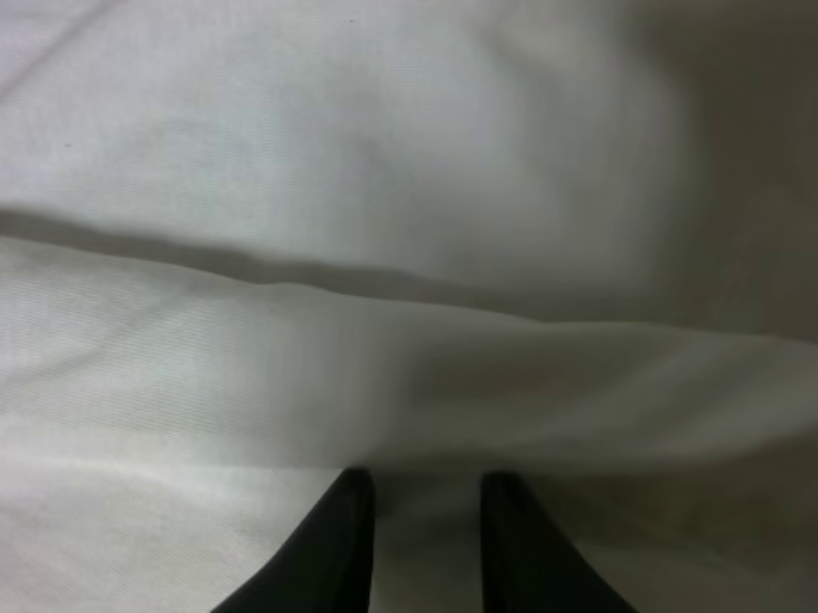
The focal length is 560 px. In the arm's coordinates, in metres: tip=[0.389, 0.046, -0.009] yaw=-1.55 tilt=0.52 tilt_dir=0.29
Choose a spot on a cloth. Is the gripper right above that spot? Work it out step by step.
Cloth: at (314, 203)
Going straight down, the gripper lands at: (429, 501)
Gap right in the image ≈ -0.023 m
Gap up in the image ≈ 0.054 m
Image right, in the arm's axes = (cos(yaw), sin(yaw)) = (cos(-1.55), sin(-1.55)) = (0.021, -1.000)
Image up, in the arm's axes = (-sin(yaw), cos(yaw)) = (1.000, 0.021)
Move = gap right × image right + gap up × image up = -0.023 × (0.021, -1.000) + 0.054 × (1.000, 0.021) = (0.054, 0.024) m
New position = tip + move = (0.389, 0.046) + (0.054, 0.024) = (0.443, 0.070) m
Distance to move = √(0.054² + 0.024²) = 0.059 m
Lined up (within 0.02 m)? 0.059 ≥ 0.02, so no
